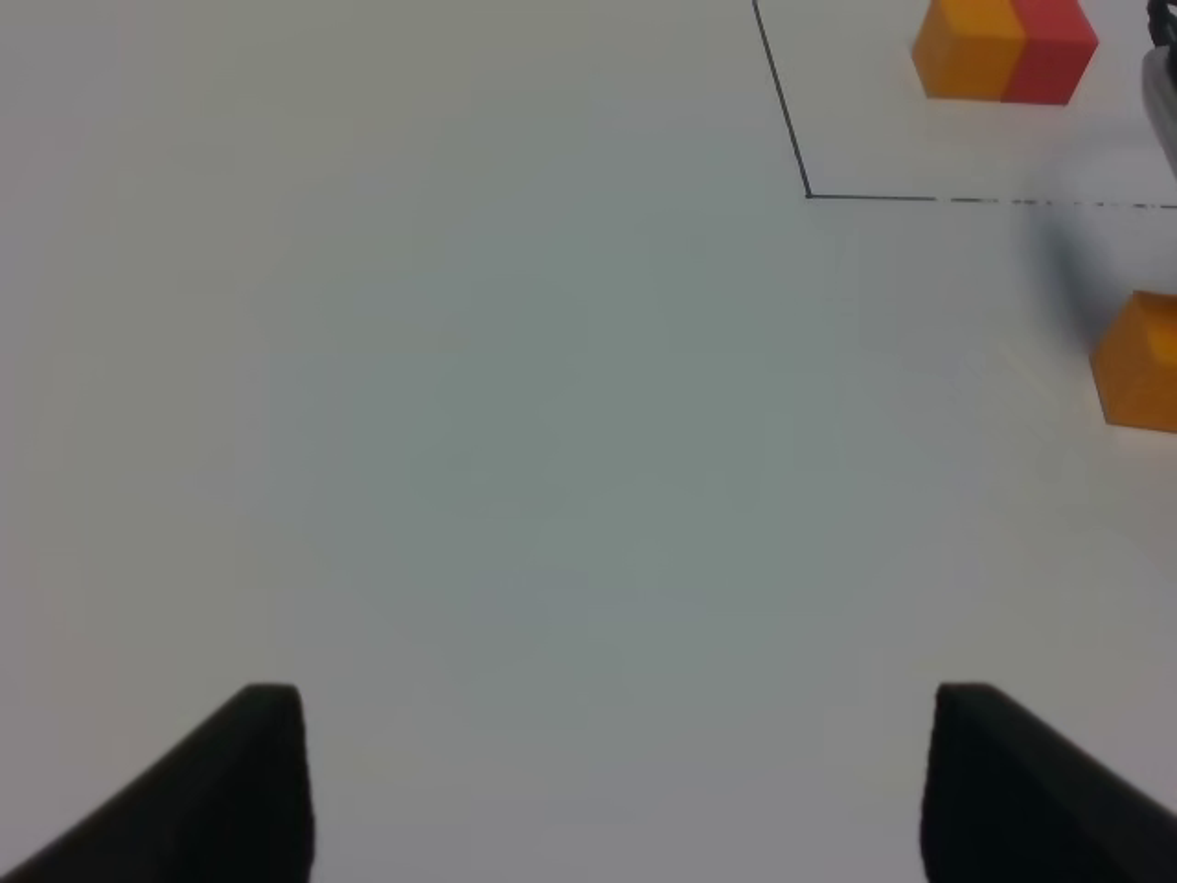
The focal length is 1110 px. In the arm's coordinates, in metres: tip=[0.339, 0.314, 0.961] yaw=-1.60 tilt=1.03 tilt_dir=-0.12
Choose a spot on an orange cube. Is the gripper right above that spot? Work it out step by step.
Orange cube: pixel (1141, 363)
Going straight down, the gripper lands: below the image
Error right in the image: about 0.251 m
Error up in the image: about 0.241 m
Image right, in the arm's axes = (cos(yaw), sin(yaw)) = (cos(-1.60), sin(-1.60)) = (-0.029, -1.000)
Image up, in the arm's axes = (-sin(yaw), cos(yaw)) = (1.000, -0.029)
Move = error right * image right + error up * image up = 0.251 * (-0.029, -1.000) + 0.241 * (1.000, -0.029) = (0.234, -0.258) m
Target = tip + move = (0.339, 0.314) + (0.234, -0.258) = (0.573, 0.056) m
Length of the move = sqrt(0.234^2 + (-0.258)^2) = 0.348 m
Lined up (within 0.02 m)? 0.348 >= 0.02, so no
